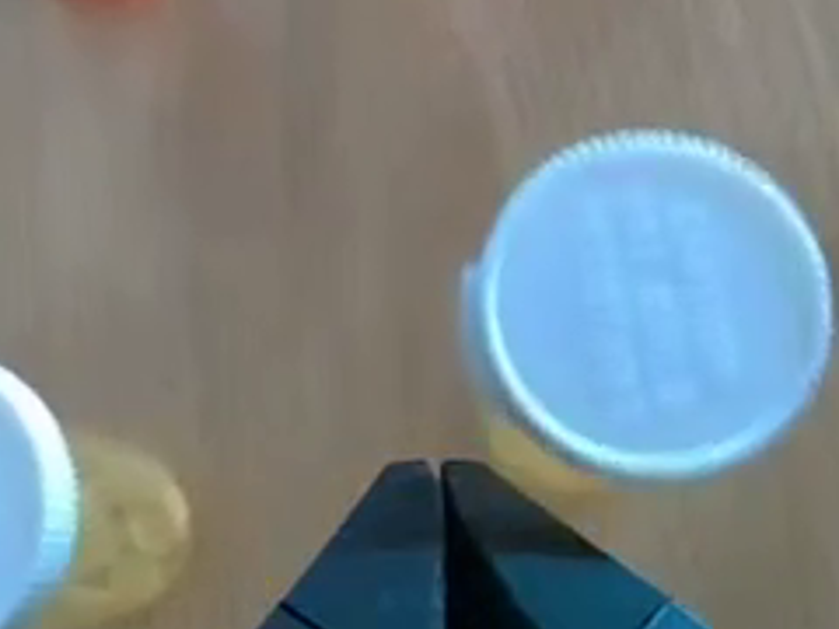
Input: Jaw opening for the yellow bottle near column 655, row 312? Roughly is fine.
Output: 27 mm
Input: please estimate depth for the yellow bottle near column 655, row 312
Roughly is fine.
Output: 85 mm
